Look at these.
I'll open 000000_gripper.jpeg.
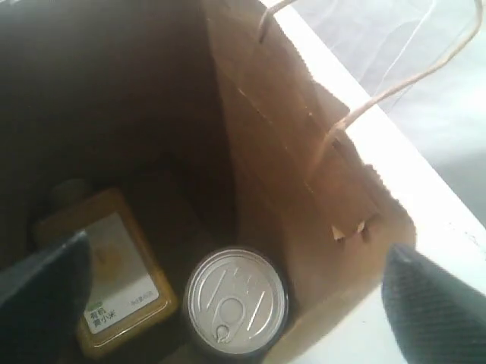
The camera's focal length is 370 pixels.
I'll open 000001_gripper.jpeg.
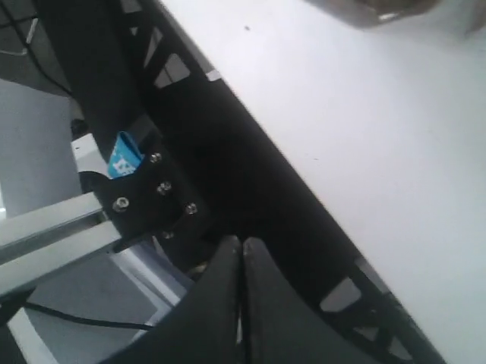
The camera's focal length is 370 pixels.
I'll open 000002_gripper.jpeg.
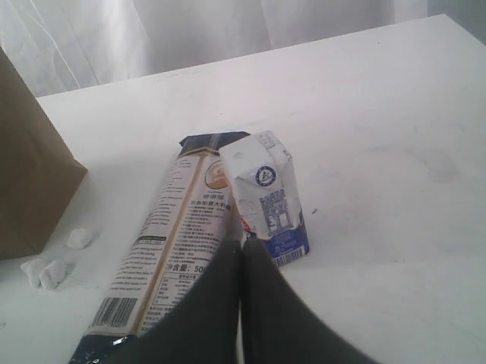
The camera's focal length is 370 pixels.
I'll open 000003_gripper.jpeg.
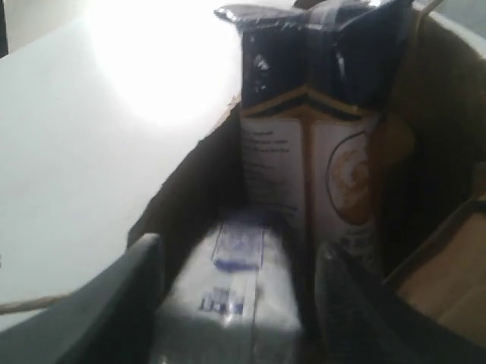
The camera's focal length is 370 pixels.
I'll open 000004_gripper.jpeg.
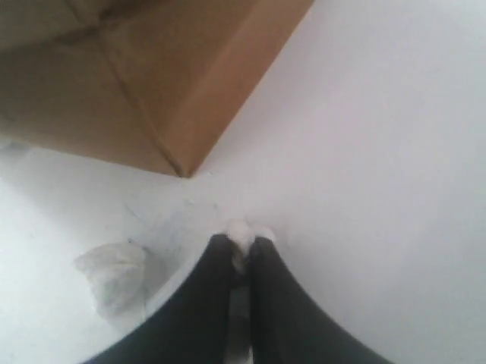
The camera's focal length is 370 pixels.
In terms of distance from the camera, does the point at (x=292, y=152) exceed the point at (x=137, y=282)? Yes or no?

Yes

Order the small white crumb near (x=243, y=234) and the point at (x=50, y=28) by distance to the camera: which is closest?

point at (x=50, y=28)

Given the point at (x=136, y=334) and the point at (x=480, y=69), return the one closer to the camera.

point at (x=136, y=334)

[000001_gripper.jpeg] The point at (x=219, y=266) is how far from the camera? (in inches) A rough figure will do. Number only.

4

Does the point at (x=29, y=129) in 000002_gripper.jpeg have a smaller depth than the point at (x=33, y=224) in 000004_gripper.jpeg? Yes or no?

No

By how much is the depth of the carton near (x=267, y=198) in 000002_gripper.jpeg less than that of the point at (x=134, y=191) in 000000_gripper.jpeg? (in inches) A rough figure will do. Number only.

6

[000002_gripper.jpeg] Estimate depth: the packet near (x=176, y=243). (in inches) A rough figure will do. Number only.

13

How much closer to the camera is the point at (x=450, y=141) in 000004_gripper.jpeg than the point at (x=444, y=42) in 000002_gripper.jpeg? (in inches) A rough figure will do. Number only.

16

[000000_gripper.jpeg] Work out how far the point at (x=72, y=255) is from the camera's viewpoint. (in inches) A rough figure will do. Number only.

4

